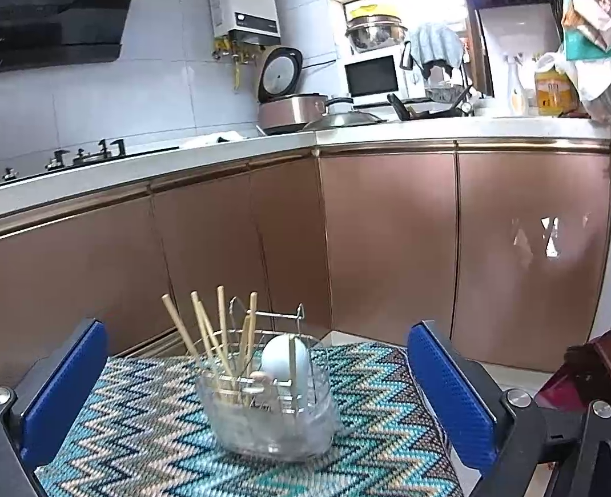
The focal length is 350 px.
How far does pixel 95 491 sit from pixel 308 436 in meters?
0.26

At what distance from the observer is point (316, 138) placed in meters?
1.07

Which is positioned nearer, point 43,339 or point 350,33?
point 43,339

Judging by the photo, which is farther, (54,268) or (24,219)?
(54,268)

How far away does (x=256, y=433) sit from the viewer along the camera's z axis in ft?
1.09

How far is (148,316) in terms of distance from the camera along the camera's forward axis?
2.229ft

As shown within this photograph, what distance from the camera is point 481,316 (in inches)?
37.20

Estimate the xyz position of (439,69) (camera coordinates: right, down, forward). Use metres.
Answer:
(0.519, -0.643, 1.120)

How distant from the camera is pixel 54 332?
0.51 m

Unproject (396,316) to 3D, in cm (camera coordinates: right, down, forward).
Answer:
(30.2, 22.3, 112.0)

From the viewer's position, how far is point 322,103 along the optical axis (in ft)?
4.75

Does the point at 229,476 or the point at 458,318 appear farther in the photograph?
the point at 458,318

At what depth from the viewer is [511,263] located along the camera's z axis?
850mm

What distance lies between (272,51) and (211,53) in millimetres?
275

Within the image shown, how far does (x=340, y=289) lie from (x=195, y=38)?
47.54 inches

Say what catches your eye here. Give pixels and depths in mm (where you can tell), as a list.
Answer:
- clear holder (270, 412)
- chopsticks (213, 341): 372 mm

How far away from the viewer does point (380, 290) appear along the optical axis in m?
1.13

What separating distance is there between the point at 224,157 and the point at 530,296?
0.90 m
